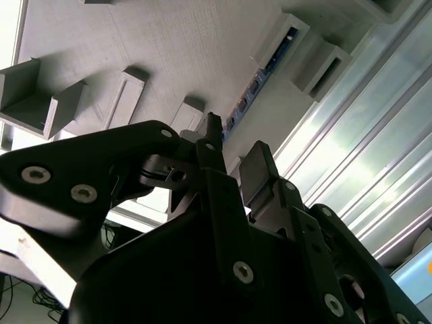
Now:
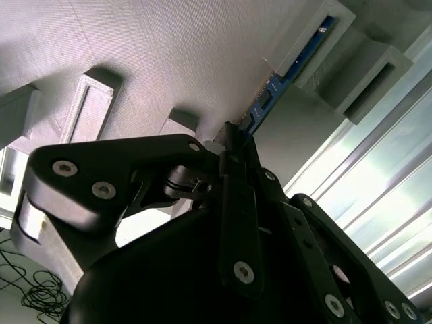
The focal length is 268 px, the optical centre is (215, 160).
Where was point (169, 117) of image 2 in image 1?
[183, 102]
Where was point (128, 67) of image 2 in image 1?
[153, 66]
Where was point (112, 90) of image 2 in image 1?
[143, 82]
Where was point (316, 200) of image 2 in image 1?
[298, 167]
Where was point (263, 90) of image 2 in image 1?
[252, 81]
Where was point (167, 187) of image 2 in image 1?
moved
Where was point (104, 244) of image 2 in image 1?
on the gripper
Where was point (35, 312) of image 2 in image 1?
[46, 310]
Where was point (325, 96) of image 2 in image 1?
[297, 83]
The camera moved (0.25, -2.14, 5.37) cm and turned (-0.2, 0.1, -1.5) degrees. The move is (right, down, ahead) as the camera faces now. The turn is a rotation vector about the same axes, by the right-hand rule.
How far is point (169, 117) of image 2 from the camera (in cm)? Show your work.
Match in image 1: (183, 102)
Lens distortion: small
Without the rotation = (183, 102) rotated by (0.2, -0.1, 1.5) degrees = (184, 100)
Parallax in y = 100 - 117 = -17 px
Pixels from centre = 100 - 160 = -60 px
Depth = (focal length · move down - pixels from centre · move ahead) / parallax = (268 · (-2.14) - (-60) · 5.37) / (-17) = (-573.52 - (-322.2)) / (-17) = -251.32 / (-17) = 14.8 cm
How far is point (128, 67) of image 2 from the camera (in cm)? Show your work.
Match in image 1: (153, 66)
Lens distortion: small
Without the rotation = (153, 66) rotated by (0.2, -0.1, 1.5) degrees = (155, 63)
Parallax in x = 155 - 128 = 27 px
Pixels from centre = 155 - 215 = -60 px
Depth = (focal length · move right - pixels from centre · move ahead) / parallax = (268 · 0.25 - (-60) · 5.37) / 27 = (67 - (-322.2)) / 27 = 389.2 / 27 = 14.4 cm
